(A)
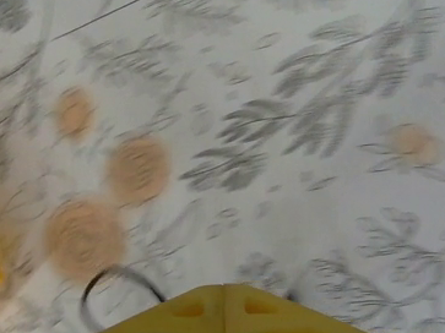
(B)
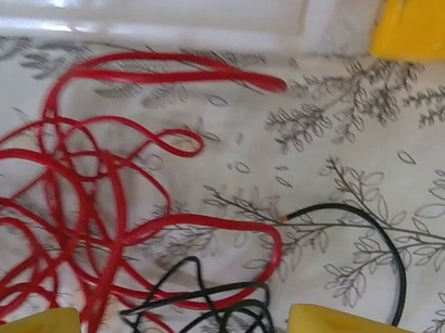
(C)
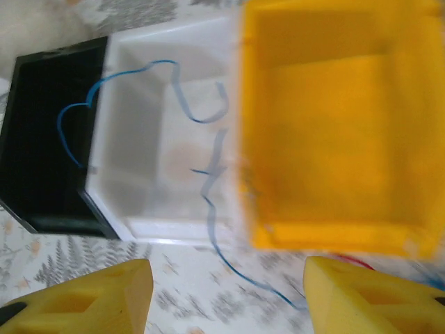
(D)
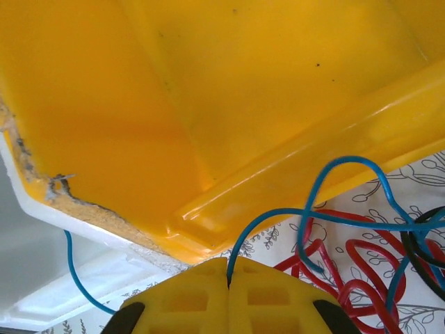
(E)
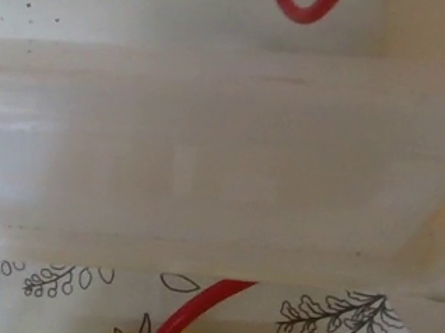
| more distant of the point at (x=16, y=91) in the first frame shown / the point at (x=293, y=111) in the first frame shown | the point at (x=16, y=91) in the first frame shown |
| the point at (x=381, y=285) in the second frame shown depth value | 0.139m |
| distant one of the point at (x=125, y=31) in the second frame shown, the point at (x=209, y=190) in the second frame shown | the point at (x=209, y=190) in the second frame shown |
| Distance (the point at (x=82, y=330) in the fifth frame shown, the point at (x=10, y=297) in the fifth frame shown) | 0.014m |
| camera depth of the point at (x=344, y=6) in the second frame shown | 0.095m |
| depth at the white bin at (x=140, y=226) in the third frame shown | 0.232m |
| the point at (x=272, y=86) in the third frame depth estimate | 0.257m |
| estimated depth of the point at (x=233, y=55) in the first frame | 0.181m |
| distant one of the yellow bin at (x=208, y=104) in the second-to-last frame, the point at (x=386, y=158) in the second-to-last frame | the yellow bin at (x=208, y=104) in the second-to-last frame |
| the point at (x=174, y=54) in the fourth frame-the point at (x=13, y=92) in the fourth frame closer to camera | the point at (x=13, y=92) in the fourth frame |
